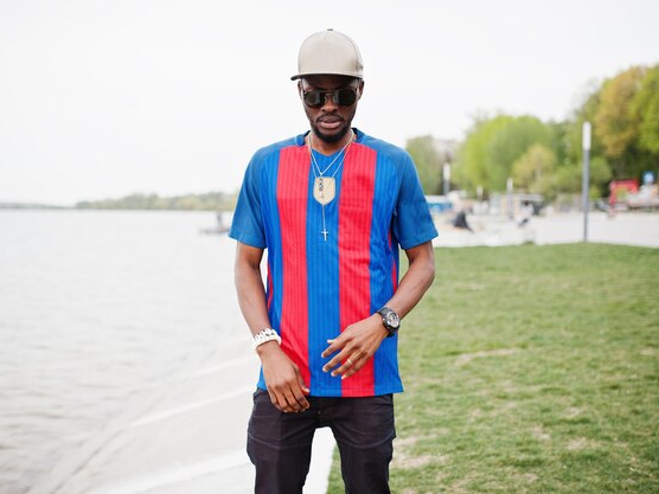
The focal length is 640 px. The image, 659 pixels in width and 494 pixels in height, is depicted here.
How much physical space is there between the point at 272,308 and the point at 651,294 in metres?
10.2

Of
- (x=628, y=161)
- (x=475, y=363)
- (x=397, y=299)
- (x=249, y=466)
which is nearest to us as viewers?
(x=397, y=299)

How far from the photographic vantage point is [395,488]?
4.05 meters

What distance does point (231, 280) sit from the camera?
2618 centimetres

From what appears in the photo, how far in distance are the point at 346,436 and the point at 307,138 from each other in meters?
1.17

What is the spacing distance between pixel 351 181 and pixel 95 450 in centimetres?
494

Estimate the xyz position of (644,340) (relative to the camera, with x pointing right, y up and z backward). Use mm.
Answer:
(3775, -1123, -7617)

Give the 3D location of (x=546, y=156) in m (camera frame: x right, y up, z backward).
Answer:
(26.89, 11.14, -78.63)

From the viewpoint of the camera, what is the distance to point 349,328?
226cm

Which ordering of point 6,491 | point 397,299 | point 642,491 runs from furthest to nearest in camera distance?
point 6,491, point 642,491, point 397,299

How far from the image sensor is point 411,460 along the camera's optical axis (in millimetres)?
4499

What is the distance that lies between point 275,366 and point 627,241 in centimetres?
2298

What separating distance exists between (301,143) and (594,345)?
6.24 m

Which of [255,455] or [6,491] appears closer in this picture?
[255,455]

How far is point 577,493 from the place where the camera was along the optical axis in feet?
12.6

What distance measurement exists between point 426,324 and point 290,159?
7677mm

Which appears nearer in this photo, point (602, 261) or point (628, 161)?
point (602, 261)

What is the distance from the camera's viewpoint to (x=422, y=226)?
8.12 feet

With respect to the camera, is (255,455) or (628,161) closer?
(255,455)

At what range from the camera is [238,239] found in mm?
2539

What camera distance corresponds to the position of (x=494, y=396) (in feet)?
19.2

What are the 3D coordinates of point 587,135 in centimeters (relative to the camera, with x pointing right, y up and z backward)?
(915, 395, -2256)

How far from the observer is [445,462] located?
4.40 metres
